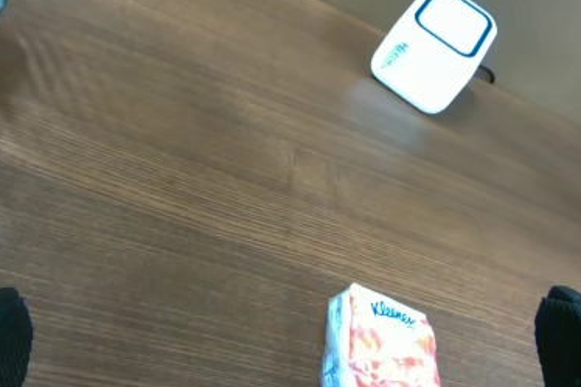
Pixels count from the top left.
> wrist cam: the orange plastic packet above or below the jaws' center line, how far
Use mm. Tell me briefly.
Go 129 millimeters down.
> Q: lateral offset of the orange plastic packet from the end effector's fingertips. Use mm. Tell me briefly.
Should be 43 millimeters to the right.
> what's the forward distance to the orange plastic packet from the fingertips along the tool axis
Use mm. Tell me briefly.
Estimated 97 millimeters.
